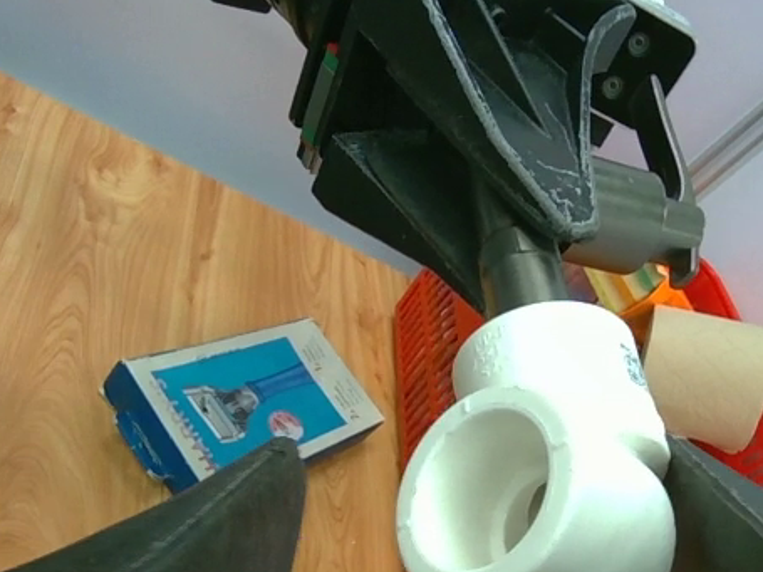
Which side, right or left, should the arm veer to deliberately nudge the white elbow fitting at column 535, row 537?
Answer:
right
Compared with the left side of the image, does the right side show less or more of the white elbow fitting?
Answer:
more
